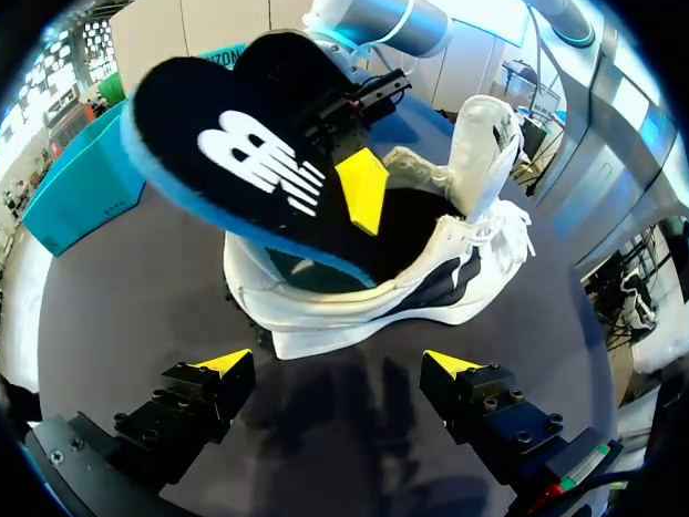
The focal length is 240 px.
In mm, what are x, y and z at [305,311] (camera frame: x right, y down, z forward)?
(-20, 27, 118)

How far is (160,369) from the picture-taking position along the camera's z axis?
15.1cm

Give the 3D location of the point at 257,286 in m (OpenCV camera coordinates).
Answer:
(-0.042, 0.013, 0.107)

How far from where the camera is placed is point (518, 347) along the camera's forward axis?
18.3cm

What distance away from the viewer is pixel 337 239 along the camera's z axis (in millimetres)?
89

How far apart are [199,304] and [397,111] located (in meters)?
0.509

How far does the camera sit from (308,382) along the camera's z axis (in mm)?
165

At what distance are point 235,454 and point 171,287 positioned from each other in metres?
0.176

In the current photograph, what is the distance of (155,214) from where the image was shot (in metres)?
0.248

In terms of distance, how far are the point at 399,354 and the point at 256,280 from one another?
13.5cm

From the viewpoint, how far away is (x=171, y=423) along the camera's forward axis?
4.1 centimetres

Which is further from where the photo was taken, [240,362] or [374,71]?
[374,71]

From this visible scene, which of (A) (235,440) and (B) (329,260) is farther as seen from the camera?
(A) (235,440)

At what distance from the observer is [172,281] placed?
7.85 inches

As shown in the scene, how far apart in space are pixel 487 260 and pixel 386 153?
0.237m

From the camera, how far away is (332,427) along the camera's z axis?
14.6 centimetres

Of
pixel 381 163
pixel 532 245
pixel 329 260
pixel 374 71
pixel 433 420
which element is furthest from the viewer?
pixel 374 71

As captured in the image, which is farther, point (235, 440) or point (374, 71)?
point (374, 71)

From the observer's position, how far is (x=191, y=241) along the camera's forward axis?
8.92 inches

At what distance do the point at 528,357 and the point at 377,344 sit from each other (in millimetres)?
175

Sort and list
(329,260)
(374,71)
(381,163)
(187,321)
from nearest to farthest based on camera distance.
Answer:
(329,260), (381,163), (187,321), (374,71)

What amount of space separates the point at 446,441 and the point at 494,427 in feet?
0.482

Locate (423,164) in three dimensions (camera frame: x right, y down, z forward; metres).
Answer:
(0.052, -0.062, 0.139)
